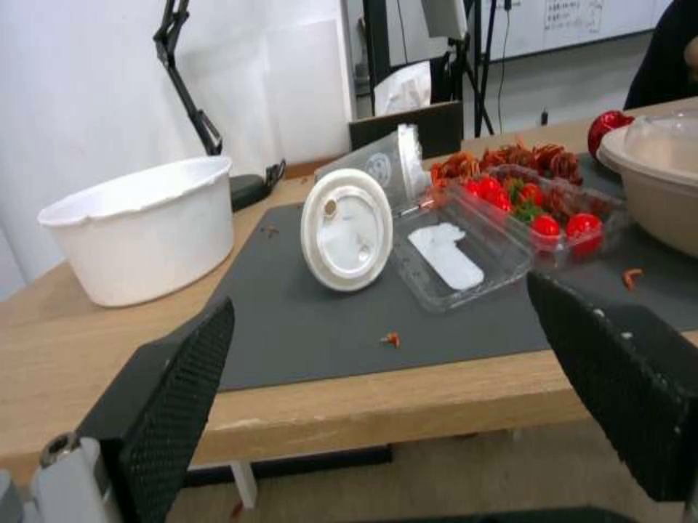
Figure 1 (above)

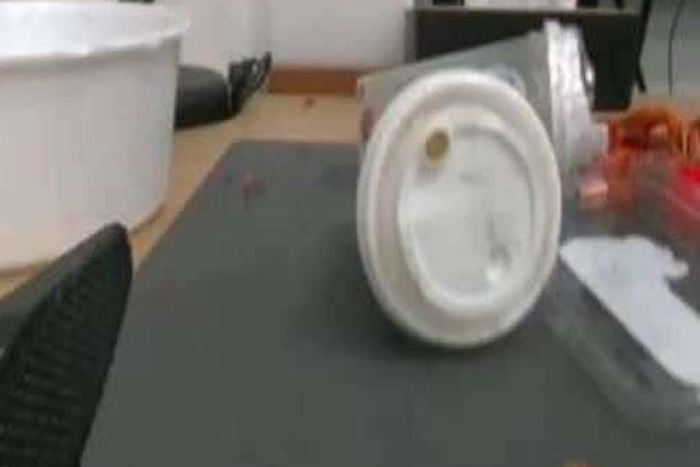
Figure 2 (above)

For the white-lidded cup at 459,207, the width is 88 mm.
